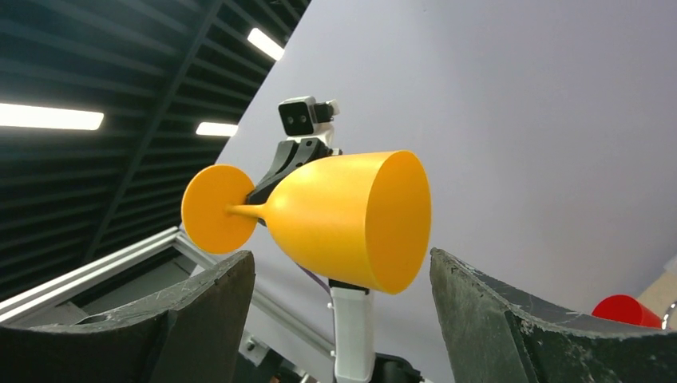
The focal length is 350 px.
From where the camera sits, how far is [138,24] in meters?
1.74

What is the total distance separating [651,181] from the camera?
675 millimetres

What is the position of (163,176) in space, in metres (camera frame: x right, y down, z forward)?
(-1.457, -0.156, 2.765)

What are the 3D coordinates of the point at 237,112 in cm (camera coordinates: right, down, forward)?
(-96.2, -75.4, 309.9)

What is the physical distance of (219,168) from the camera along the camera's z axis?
11.08 inches

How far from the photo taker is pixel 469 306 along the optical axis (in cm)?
10.0

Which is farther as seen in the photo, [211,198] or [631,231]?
[631,231]

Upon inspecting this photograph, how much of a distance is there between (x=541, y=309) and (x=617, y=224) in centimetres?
80.6

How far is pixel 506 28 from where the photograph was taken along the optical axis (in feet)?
2.21

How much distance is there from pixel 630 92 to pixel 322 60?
0.61 metres

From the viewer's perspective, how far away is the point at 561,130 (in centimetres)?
68.9

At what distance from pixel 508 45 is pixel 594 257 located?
18.70 inches

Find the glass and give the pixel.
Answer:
(343, 219)

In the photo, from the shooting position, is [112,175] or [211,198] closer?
[211,198]

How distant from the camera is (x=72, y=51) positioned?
5.094 ft

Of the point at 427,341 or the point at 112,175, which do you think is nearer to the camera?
the point at 427,341

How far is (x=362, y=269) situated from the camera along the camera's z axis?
6.64 inches

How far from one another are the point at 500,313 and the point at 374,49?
0.73 m
